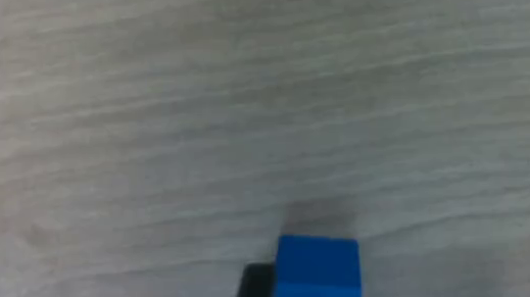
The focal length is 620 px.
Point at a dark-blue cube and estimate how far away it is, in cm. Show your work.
Position in the image: (319, 268)
Edge pixels: (276, 269), (359, 269)
Span in the image = 359 - 276 = 83 px
Physical span ≈ 2.4 cm
Distance = focal length × physical span / span in the image = 620 × 2.4 / 83 = 17.9 cm
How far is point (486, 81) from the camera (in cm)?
18.6
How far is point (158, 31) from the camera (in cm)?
18.5
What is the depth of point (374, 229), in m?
0.200
